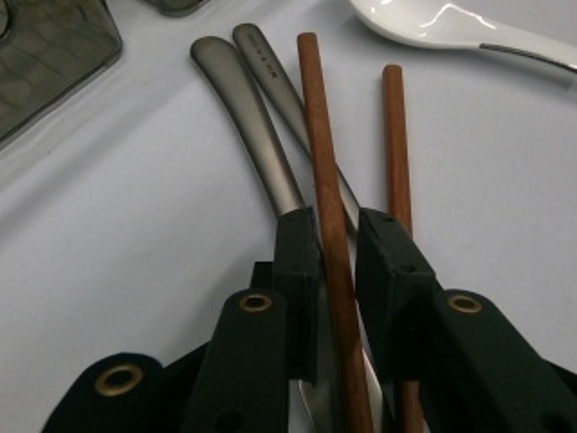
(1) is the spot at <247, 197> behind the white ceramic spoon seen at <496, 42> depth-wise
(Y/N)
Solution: N
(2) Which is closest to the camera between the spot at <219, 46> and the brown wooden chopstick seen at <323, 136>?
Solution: the brown wooden chopstick seen at <323, 136>
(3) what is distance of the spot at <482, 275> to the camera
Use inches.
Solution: 4.8 in
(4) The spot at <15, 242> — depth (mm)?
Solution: 127 mm
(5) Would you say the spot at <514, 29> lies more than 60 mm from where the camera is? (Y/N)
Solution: Y
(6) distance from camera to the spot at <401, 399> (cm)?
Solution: 8.7 cm
